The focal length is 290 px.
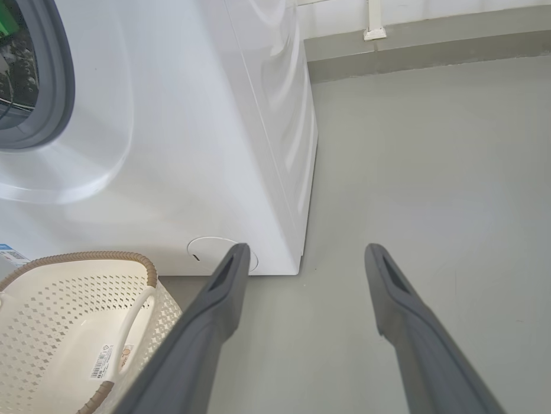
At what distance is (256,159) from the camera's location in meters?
0.281

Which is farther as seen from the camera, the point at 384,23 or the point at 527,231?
the point at 384,23

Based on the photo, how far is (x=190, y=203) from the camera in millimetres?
343

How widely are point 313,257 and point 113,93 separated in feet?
1.126

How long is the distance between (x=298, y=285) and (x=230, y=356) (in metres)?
0.134

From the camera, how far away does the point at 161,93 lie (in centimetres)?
24.2

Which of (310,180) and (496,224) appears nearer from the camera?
(496,224)

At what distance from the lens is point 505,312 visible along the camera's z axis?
0.338m

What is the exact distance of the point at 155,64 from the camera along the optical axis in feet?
0.734

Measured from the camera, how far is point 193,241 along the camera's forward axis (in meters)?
0.404

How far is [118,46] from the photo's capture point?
0.226 m

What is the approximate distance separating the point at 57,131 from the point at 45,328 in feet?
1.117

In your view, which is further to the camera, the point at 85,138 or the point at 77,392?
the point at 77,392

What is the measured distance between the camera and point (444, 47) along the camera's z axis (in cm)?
73.9

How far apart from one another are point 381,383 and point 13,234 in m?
0.572

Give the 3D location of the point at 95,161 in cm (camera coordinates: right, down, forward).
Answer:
(-20.2, -5.0, 33.7)

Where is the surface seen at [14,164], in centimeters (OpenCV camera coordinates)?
(-32.2, -5.2, 36.9)
